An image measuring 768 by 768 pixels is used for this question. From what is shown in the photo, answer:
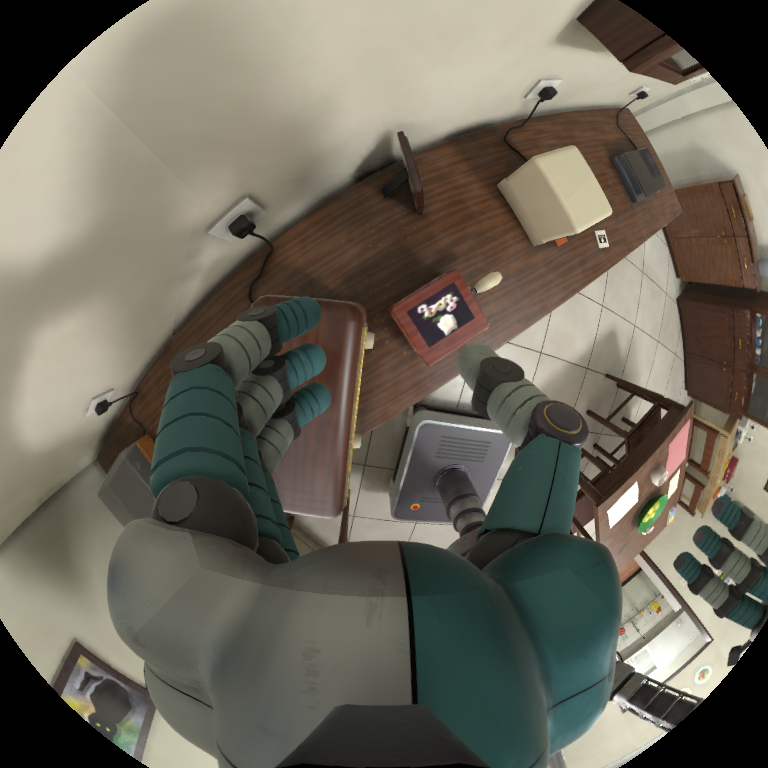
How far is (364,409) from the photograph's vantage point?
61.5 centimetres

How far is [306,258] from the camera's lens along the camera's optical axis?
51.2 cm

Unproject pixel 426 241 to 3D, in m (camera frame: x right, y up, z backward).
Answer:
(0.090, 0.300, -0.513)

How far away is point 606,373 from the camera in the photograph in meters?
1.49

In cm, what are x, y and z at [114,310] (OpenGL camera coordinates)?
(-43.3, 11.8, -27.0)

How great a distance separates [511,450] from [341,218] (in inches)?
64.89

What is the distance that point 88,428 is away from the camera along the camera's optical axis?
45.0cm

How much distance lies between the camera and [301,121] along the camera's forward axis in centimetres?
21.6

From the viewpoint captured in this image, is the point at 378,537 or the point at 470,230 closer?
the point at 470,230

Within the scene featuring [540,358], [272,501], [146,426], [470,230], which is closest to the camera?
[272,501]

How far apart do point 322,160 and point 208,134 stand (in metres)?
0.23

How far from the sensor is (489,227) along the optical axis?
19.90 inches

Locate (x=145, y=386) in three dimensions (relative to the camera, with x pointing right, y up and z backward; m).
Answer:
(-0.685, -0.007, -0.568)

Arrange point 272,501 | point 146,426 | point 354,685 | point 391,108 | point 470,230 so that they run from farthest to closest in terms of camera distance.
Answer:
point 146,426 → point 470,230 → point 391,108 → point 272,501 → point 354,685

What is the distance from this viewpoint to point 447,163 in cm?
45.7

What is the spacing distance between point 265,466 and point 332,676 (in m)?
0.15

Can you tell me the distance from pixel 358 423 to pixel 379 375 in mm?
125

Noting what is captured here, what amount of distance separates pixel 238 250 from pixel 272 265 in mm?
84

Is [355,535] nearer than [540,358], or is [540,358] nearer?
[540,358]

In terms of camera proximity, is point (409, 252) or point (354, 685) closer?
point (354, 685)

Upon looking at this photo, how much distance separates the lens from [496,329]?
57.4cm

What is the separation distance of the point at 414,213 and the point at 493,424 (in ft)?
3.63

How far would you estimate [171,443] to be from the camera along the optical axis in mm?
60
